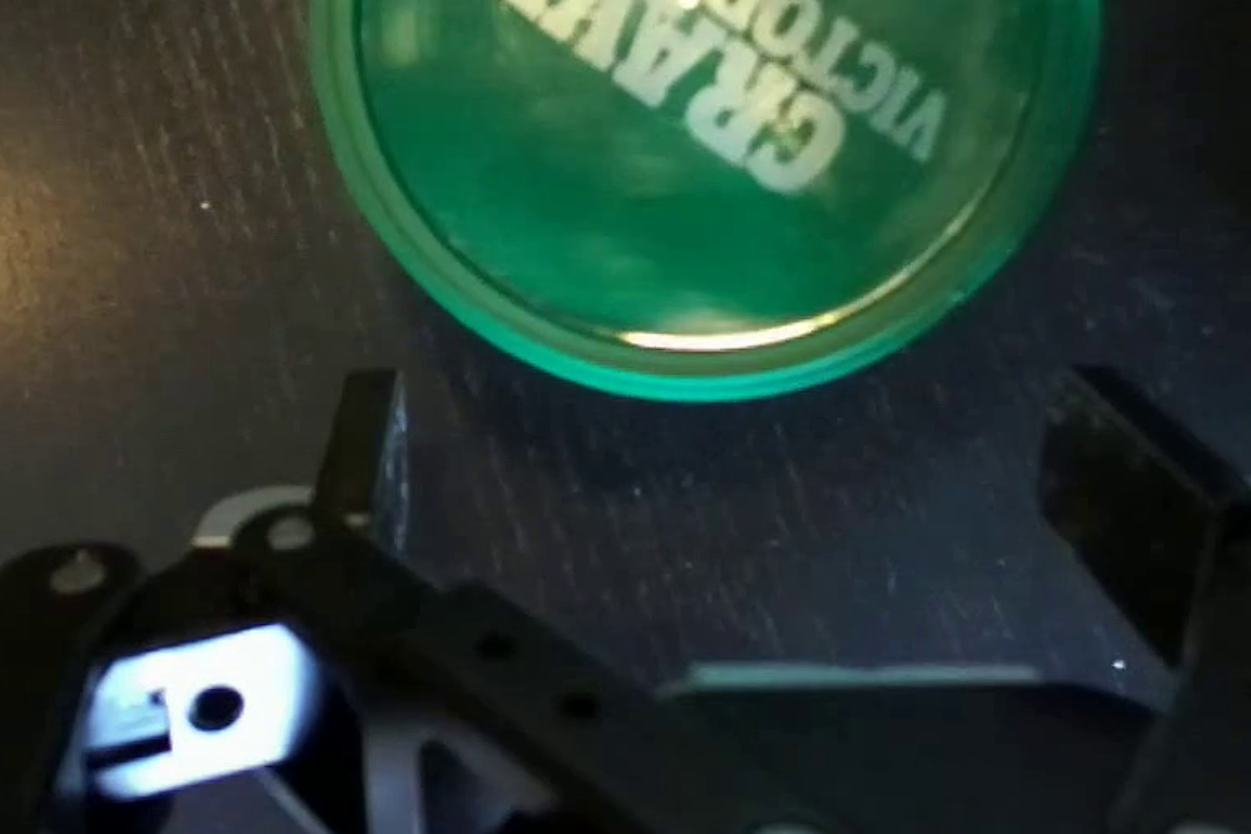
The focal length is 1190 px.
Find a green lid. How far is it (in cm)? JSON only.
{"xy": [704, 23], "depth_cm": 13.5}
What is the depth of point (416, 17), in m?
0.137
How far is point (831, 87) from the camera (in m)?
0.133
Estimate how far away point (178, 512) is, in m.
0.201
